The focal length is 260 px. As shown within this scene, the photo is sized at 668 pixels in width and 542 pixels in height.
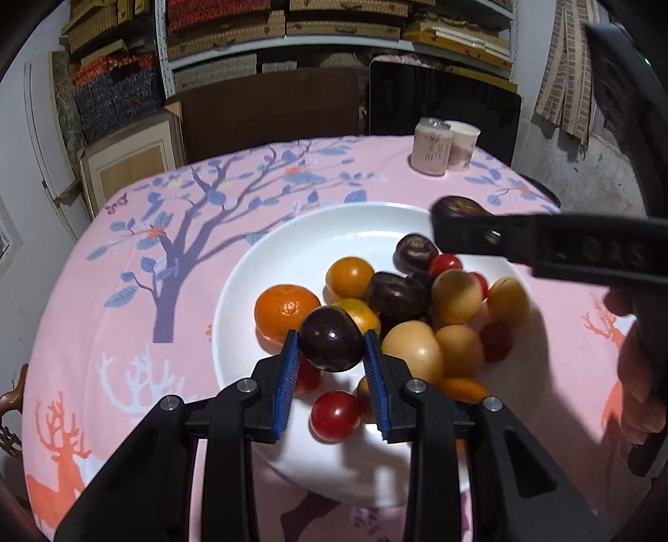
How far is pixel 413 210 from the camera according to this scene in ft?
0.826

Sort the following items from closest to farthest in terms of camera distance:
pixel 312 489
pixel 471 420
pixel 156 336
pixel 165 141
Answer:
1. pixel 471 420
2. pixel 312 489
3. pixel 156 336
4. pixel 165 141

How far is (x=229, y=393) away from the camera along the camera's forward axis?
0.073 meters

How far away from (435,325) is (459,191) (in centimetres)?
28.7

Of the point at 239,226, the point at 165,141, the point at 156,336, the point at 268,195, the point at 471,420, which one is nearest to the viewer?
the point at 471,420

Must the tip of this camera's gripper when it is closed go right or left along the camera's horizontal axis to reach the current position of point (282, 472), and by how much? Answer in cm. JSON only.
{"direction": "left", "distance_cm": 2.4}

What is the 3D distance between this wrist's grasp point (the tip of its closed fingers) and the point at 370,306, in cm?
4.4

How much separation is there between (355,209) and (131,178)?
48.64 inches

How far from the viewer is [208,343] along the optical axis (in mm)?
187

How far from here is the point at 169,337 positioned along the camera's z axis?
0.188 metres

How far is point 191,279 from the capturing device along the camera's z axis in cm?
23.2

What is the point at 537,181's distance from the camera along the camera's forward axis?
1124 mm

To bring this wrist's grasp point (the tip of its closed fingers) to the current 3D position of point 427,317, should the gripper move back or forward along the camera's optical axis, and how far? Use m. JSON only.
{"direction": "forward", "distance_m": 0.041}

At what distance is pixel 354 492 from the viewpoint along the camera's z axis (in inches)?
3.74

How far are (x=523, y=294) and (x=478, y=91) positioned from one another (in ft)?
4.582

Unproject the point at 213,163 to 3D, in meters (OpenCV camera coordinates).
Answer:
(-0.223, -0.215, 0.423)

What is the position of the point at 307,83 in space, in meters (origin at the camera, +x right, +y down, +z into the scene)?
(-0.099, -0.862, 0.915)

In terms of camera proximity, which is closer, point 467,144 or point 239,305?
point 239,305

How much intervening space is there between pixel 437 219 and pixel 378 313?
2.83 inches

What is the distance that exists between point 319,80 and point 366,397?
123.0 cm

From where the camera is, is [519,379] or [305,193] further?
[305,193]

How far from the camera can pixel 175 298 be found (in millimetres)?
215

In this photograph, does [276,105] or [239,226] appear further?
[276,105]

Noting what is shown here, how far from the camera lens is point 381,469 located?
0.117m

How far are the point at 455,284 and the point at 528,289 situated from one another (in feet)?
0.303

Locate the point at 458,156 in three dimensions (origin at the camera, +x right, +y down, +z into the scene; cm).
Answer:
(23.0, -21.4, 38.4)

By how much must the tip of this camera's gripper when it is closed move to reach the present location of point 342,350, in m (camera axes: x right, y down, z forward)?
(0.005, -0.003, -0.025)
